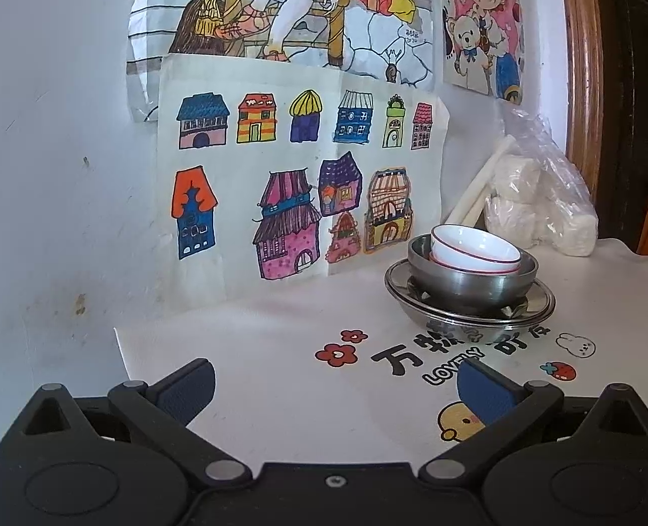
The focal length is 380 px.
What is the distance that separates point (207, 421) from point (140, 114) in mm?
246

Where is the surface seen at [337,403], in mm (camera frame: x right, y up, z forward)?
(9, -92, 235)

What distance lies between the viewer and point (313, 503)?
51 millimetres

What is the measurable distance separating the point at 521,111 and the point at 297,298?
0.499m

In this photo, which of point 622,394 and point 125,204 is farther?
point 125,204

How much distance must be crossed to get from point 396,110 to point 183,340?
1.159 ft

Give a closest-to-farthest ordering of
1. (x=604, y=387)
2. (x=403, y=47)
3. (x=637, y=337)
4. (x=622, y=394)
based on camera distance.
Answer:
(x=622, y=394) < (x=604, y=387) < (x=637, y=337) < (x=403, y=47)

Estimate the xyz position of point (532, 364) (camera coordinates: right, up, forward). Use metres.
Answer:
(0.169, -0.082, 0.264)

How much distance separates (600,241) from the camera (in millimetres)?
568

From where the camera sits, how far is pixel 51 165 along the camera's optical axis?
9.44 inches

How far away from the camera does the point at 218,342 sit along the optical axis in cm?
29.8

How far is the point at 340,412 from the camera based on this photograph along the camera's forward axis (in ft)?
0.745

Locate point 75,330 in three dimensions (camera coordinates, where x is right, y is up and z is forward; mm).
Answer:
(-228, -60, 286)

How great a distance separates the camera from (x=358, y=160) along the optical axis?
1.381 feet

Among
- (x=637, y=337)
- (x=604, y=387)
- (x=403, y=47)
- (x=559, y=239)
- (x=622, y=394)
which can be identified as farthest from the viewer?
(x=559, y=239)

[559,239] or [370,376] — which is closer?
[370,376]

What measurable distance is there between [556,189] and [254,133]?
1.473 feet

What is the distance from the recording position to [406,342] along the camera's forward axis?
0.997 ft

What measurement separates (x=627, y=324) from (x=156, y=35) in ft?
1.787

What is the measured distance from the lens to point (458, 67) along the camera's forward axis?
0.471 metres

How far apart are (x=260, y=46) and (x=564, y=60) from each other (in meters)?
0.643

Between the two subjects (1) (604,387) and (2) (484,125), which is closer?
(1) (604,387)

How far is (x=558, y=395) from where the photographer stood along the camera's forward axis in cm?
8.0
